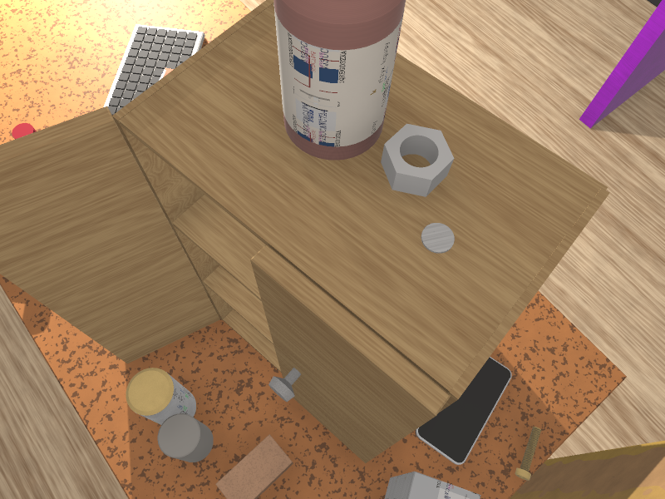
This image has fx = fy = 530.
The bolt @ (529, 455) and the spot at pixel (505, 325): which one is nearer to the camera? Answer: spot at pixel (505, 325)
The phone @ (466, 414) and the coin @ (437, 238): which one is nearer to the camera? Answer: coin
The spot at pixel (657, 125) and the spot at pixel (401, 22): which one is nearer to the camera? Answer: spot at pixel (401, 22)
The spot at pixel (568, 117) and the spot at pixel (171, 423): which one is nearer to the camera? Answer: spot at pixel (171, 423)
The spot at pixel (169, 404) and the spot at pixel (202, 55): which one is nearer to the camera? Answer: spot at pixel (202, 55)
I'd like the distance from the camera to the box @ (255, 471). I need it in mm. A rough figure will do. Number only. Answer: 652
